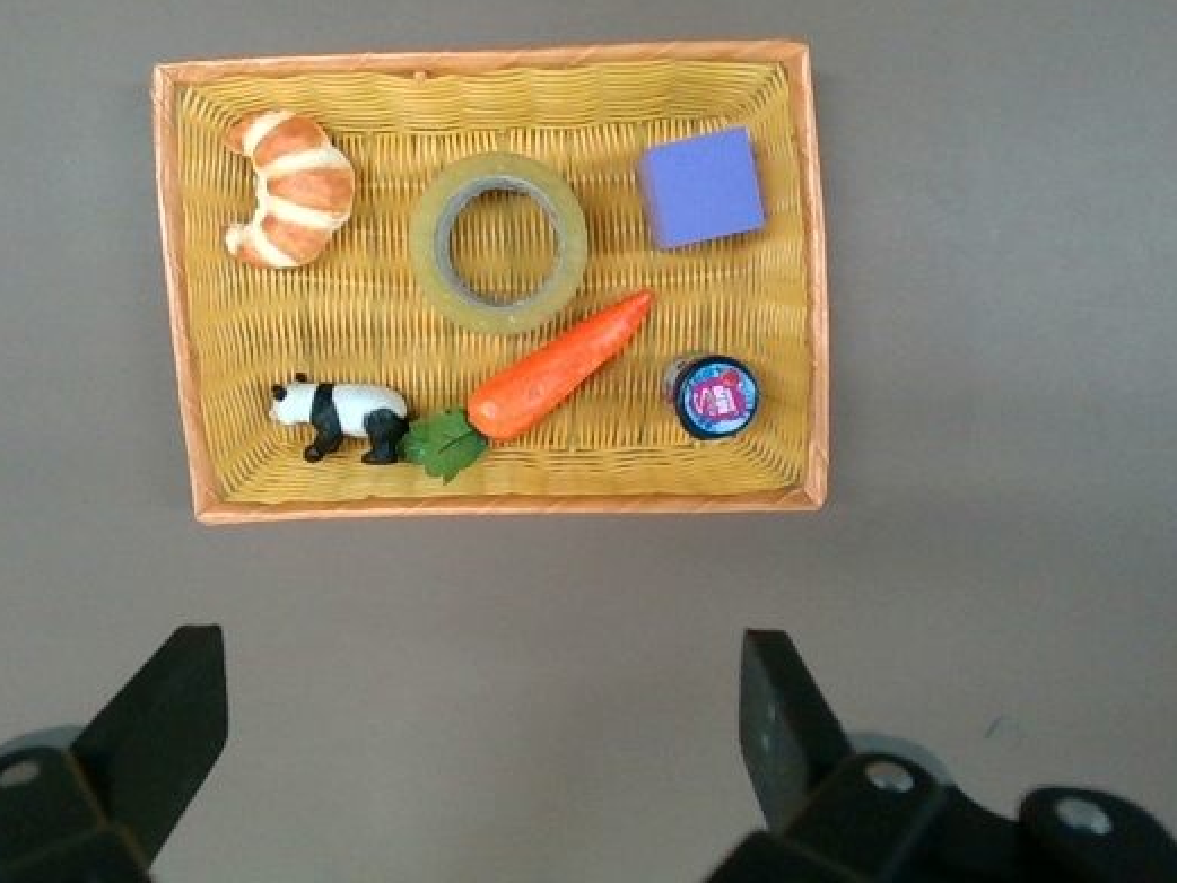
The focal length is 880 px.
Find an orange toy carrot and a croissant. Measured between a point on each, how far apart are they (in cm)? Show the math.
Orange toy carrot: at (513, 398), depth ≈ 56.5 cm
Croissant: at (301, 172), depth ≈ 54.0 cm
Difference in the image plane ≈ 19.2 cm
Depth difference = 56.5 − 54.0 = 2.5 cm
Straight-line distance = √(difference in the image plane² + depth difference²) = √(19.2² + 2.5²) = 19.4 cm
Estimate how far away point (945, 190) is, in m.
0.58
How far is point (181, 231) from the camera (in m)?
0.54
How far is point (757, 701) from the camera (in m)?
0.14
